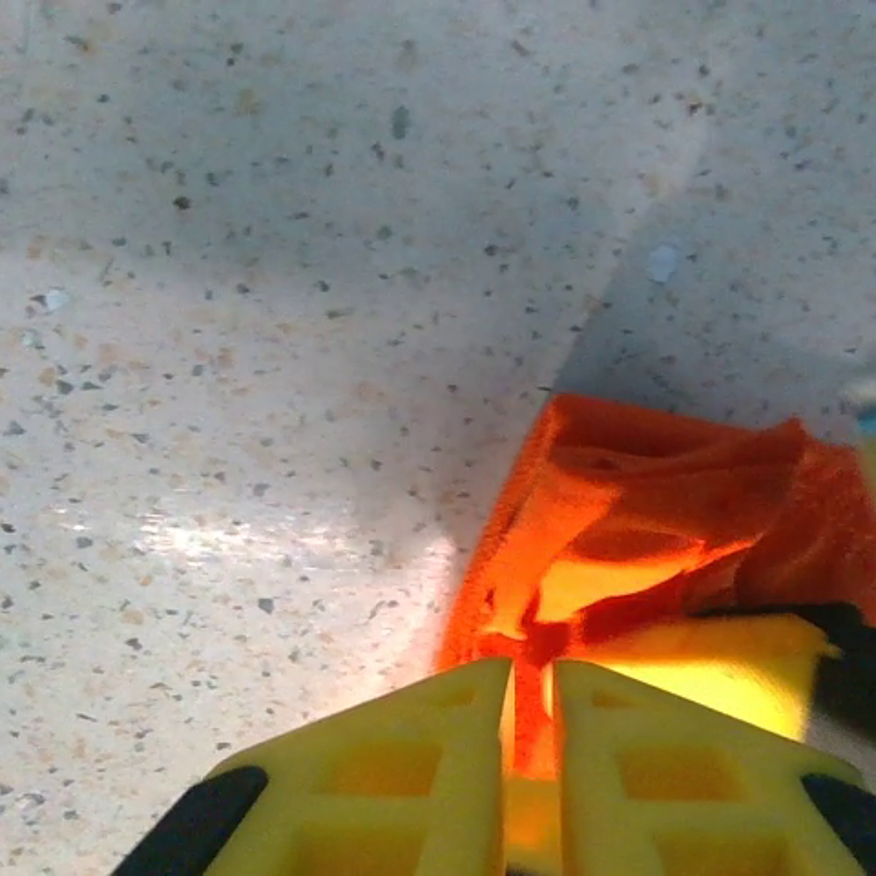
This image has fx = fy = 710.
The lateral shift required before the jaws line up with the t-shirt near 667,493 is 2.6 centimeters to the right.
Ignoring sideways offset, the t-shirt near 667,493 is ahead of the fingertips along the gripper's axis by 5.3 centimeters.
